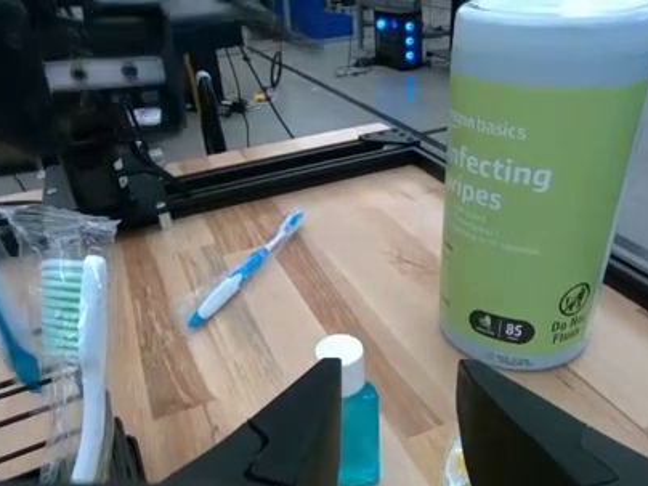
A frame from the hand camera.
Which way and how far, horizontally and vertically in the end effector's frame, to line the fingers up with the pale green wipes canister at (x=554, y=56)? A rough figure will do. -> Right: 84 mm, up: 73 mm
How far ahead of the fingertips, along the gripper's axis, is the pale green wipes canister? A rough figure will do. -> Approximately 166 mm
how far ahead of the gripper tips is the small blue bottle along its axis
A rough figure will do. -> Approximately 119 mm
